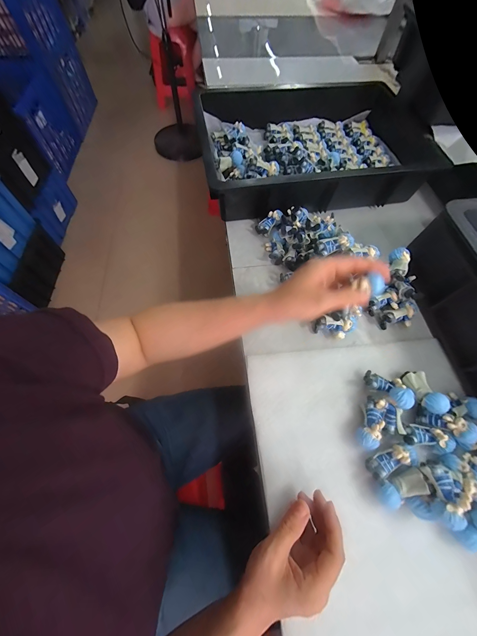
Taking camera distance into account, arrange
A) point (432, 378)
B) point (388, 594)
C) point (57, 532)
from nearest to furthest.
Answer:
point (57, 532) < point (388, 594) < point (432, 378)

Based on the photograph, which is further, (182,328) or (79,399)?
(182,328)

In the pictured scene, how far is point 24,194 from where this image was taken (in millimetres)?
1192

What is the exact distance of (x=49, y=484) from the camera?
0.156 metres

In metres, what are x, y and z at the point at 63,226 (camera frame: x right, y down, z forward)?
(-1.100, -0.578, 1.508)

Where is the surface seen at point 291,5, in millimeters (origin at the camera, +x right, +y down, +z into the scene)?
(270, -1598, 1224)

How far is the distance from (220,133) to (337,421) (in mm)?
641

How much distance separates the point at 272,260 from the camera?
0.448 m

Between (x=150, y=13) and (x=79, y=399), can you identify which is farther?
(x=150, y=13)

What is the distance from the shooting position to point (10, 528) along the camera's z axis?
0.442 ft

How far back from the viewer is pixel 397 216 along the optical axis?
51.2cm

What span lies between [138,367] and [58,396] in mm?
136

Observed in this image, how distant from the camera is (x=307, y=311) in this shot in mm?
253

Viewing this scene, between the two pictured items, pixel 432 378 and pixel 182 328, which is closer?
pixel 182 328

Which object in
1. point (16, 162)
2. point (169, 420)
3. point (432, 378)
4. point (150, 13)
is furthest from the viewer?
point (150, 13)

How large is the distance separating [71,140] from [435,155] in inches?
94.16

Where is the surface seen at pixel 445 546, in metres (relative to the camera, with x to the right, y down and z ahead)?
(0.242, 0.266, 0.280)

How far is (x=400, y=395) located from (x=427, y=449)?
3.77 inches

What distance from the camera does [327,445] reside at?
0.317 meters

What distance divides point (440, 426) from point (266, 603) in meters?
0.279

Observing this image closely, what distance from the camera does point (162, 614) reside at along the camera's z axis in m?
0.357

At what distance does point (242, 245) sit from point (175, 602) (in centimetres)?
60.4

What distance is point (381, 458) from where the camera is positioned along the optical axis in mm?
295
